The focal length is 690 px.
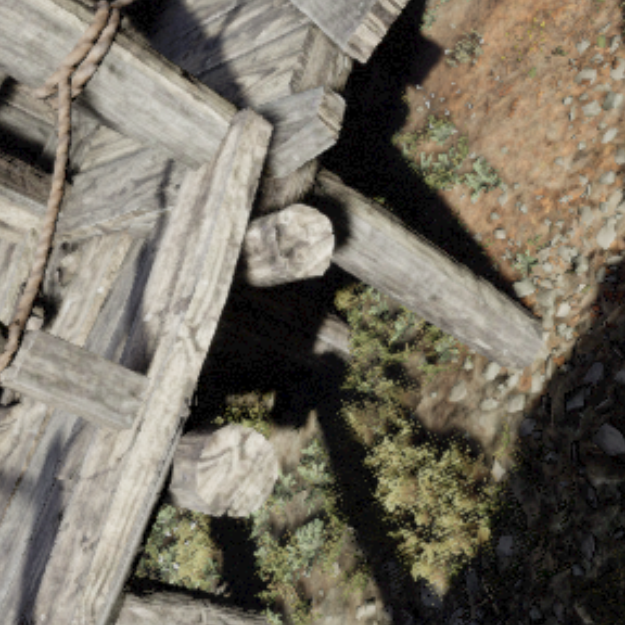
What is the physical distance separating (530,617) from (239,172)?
2.93m

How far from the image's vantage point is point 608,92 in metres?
4.65

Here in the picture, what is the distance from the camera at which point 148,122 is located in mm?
3198

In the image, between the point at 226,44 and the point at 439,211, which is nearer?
the point at 226,44

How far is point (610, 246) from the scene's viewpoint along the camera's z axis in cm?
434

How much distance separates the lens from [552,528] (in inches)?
163

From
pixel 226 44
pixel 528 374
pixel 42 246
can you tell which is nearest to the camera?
pixel 42 246

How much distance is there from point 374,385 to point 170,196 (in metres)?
2.66

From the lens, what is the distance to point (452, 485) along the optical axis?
459 centimetres

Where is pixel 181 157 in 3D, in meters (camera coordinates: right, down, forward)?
(-0.60, -0.74, 3.34)

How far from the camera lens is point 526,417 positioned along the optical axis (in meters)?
4.50

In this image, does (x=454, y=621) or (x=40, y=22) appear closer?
(x=40, y=22)

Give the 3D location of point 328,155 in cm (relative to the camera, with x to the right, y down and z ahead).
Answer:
(17, -150, 649)

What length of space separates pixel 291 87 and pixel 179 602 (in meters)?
3.77

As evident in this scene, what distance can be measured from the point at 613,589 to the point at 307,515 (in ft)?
8.80

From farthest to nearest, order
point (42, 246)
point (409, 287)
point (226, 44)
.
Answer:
point (226, 44)
point (409, 287)
point (42, 246)

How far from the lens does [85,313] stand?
431 centimetres

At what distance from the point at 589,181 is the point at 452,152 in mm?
1505

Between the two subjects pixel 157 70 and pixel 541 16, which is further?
pixel 541 16

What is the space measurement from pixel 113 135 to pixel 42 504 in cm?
248

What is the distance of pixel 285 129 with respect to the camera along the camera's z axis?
129 inches

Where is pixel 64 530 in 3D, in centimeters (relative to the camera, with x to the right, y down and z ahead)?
(-93, 82, 309)

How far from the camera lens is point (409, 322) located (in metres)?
5.65
